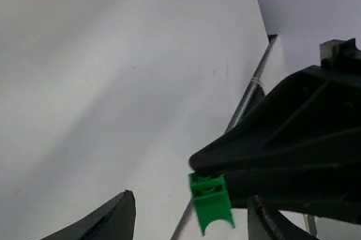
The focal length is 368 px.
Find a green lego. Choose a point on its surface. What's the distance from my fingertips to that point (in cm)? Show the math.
Where the fingertips would meet: at (189, 200), depth: about 14.9 cm
Green lego: at (212, 199), depth: about 16.3 cm
Ahead = object depth - fingertip depth = 16.3 - 14.9 = 1.4 cm
Right of the fingertips: about 1.0 cm
Down from the fingertips: about 0.1 cm
Distance = sqrt(ahead^2 + right^2 + down^2) = sqrt(1.4^2 + 1.0^2 + 0.1^2) = 1.7 cm
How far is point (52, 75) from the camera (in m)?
0.315
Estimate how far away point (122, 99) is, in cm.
39.1
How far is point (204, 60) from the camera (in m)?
0.547
